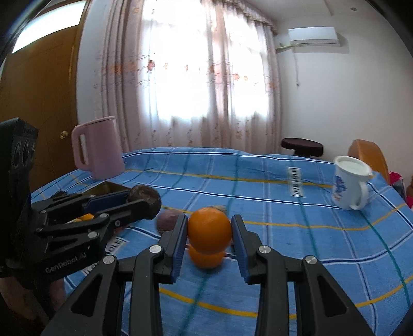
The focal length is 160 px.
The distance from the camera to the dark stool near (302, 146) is 169.6 cm.
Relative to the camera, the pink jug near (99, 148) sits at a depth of 44.6 cm.
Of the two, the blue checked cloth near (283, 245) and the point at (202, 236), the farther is the blue checked cloth near (283, 245).
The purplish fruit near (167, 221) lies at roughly 21.3 cm from the camera.
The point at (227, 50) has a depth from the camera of 127.8 cm.
